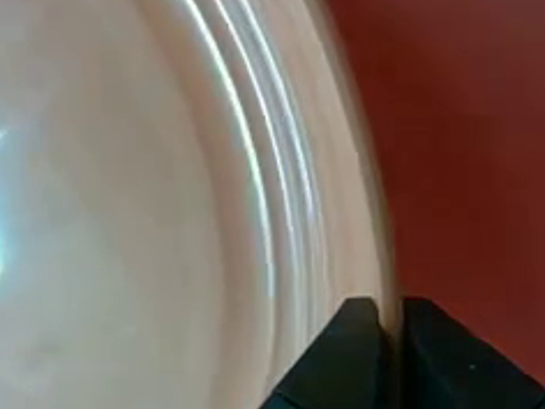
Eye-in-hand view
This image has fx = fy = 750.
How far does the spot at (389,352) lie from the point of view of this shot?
0.090 metres
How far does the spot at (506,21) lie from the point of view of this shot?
0.172 metres
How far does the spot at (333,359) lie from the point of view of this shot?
0.082 metres
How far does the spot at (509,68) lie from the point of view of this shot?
0.173 metres
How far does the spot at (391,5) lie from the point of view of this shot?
0.184 metres
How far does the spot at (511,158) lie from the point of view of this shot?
0.175 metres
